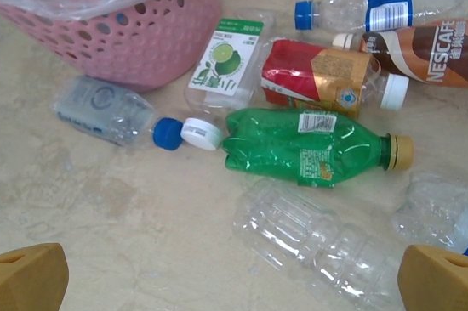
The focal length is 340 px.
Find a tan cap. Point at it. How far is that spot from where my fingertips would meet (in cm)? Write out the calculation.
Where the fingertips would meet: pixel (232, 260), depth ≈ 9.4 cm
Tan cap: pixel (401, 152), depth ≈ 27.1 cm
Forward = object depth - fingertip depth = 27.1 - 9.4 = 17.7 cm
Right of the fingertips ≈ 13.8 cm
Down from the fingertips ≈ -2.4 cm
Distance = sqrt(forward^2 + right^2 + down^2) = sqrt(17.7^2 + 13.8^2 + (-2.4)^2) = 22.6 cm
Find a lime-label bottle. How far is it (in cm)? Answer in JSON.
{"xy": [228, 65], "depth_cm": 34.0}
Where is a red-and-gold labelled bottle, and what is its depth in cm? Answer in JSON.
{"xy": [317, 78], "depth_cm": 29.1}
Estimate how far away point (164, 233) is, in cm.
33.0
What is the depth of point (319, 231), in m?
0.292
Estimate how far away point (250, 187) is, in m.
0.325
